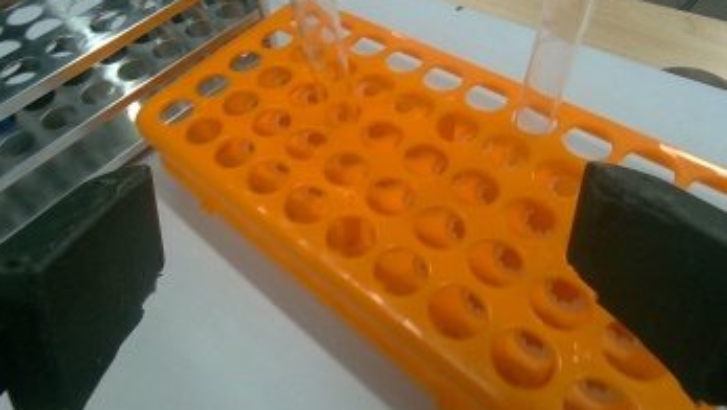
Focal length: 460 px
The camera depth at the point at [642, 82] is 11 inches.
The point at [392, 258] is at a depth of 6 inches.
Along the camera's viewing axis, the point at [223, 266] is 9 inches out.
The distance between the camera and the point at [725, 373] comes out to 3 inches.
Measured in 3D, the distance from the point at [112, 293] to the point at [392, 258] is 4 inches.
